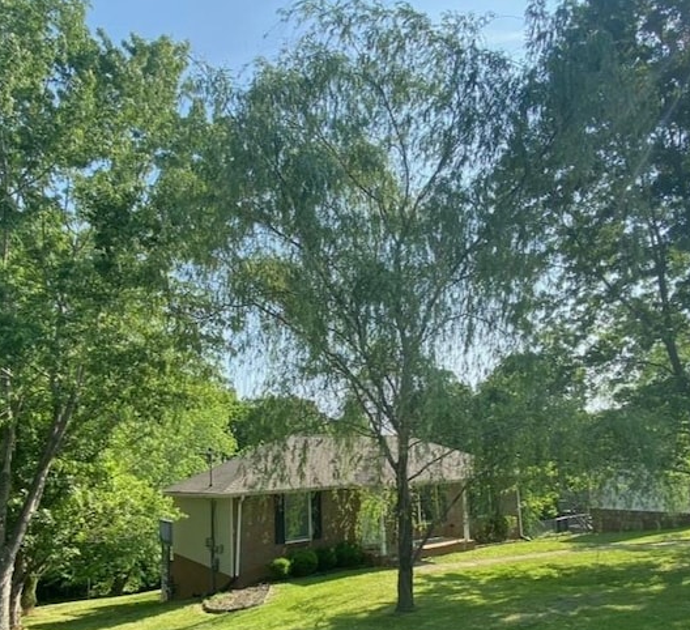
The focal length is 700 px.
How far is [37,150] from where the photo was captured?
12.2 m

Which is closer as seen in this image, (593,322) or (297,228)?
(297,228)

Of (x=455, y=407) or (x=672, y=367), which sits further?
(x=672, y=367)

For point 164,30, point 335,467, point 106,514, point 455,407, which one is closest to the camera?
point 455,407

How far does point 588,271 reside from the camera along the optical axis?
13.9m

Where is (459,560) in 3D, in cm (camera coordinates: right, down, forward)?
(293, 628, 1781)

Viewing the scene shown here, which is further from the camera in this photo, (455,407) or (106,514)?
(106,514)

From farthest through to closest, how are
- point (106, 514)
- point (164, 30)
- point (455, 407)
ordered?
point (106, 514)
point (164, 30)
point (455, 407)

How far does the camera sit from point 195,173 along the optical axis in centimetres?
1134

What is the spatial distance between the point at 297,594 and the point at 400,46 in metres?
10.6

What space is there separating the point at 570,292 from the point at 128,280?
8.41m

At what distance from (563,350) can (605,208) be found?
2822 millimetres

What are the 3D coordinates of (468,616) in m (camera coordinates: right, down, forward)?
(1.85, 4.52, 10.44)

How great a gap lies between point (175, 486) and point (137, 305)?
1004 cm

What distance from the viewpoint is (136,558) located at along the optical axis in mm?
18200

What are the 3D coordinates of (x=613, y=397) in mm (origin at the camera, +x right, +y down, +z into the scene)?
(5060, 1564, 13101)

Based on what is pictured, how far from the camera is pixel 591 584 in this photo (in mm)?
12567

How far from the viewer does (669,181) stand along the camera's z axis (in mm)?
14134

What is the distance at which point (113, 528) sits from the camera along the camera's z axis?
16.8 meters

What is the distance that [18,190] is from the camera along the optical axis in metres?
12.3

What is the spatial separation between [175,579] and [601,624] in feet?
46.7

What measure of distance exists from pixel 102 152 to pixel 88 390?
453cm

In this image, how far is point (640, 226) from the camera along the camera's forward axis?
13563 millimetres
